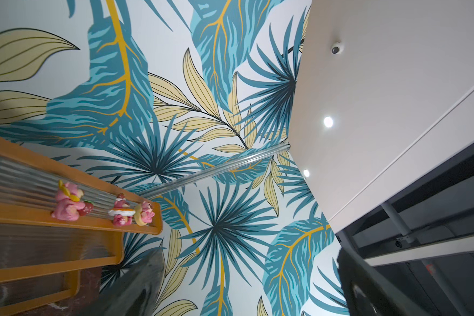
The TCP must translate sideways to align with the pink toy @ x=69, y=195, by 29.4 centimetres left.
In the pointing direction, the distance still to close between the jaws and the pink toy @ x=69, y=195 is 17.3 centimetres.
